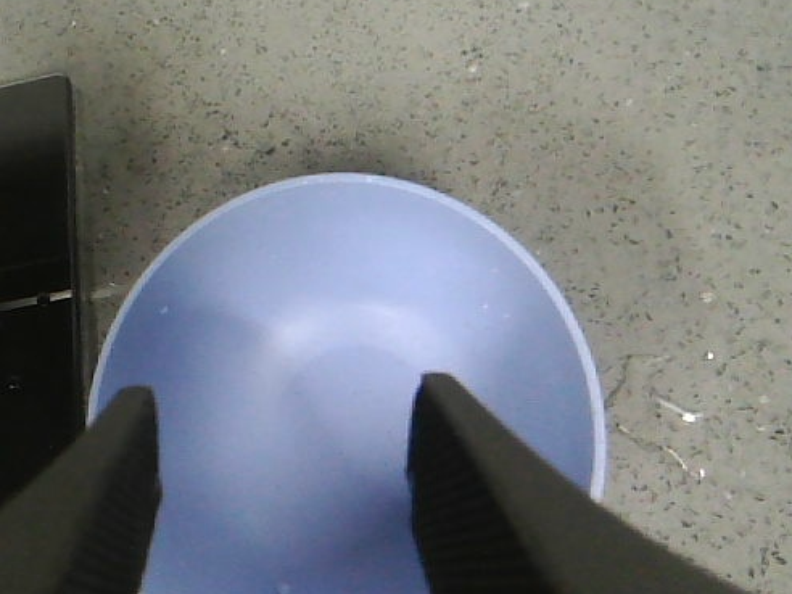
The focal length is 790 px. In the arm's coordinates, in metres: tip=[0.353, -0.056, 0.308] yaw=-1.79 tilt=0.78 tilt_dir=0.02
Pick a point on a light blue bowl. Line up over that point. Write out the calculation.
Light blue bowl: pixel (284, 332)
Where the gripper would land: (411, 501)
Gap right in the image ~ -0.042 m
Gap up in the image ~ 0.062 m
Image right, in the arm's axes = (cos(yaw), sin(yaw)) = (cos(-1.79), sin(-1.79)) = (-0.217, -0.976)
Image up, in the arm's axes = (-sin(yaw), cos(yaw)) = (0.976, -0.217)
Move = gap right * image right + gap up * image up = -0.042 * (-0.217, -0.976) + 0.062 * (0.976, -0.217) = (0.070, 0.028) m
Goal = tip + move = (0.353, -0.056) + (0.070, 0.028) = (0.423, -0.028) m
Distance to move = sqrt(0.070**2 + 0.028**2) = 0.075 m
Lined up to begin with (within 0.02 m)? 0.075 >= 0.02, so no
